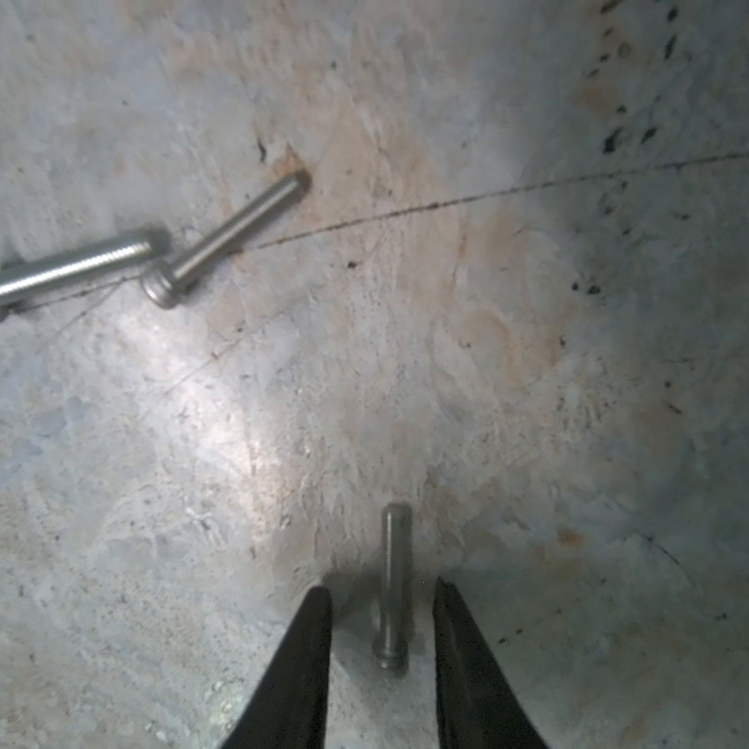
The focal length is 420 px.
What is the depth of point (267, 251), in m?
0.086
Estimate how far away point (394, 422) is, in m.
0.091
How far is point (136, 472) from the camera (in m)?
0.094
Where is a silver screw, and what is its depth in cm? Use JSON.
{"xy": [171, 276], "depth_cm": 8.6}
